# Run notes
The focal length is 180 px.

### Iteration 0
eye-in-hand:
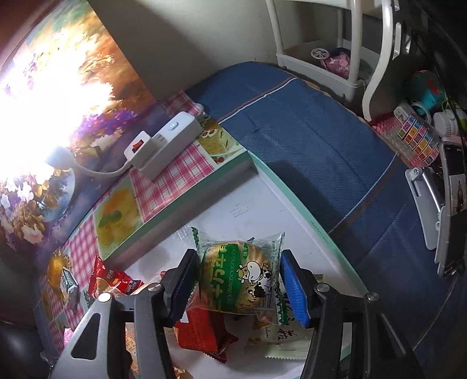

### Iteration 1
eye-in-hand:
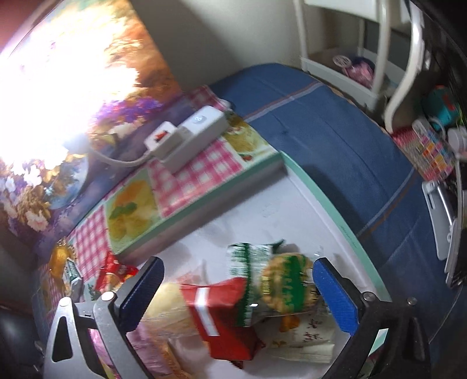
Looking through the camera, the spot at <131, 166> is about 21.6cm away.
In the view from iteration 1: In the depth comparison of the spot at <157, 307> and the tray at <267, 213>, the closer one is the spot at <157, 307>.
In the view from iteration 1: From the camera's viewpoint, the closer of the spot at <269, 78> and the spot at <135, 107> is the spot at <135, 107>.
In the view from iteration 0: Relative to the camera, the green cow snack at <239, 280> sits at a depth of 10.0cm.
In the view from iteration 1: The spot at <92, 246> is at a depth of 24.8cm.
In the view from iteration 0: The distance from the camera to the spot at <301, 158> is 20.5cm.
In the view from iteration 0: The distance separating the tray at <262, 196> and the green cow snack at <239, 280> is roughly 11.6cm.
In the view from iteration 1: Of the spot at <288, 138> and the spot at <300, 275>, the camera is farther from the spot at <288, 138>.
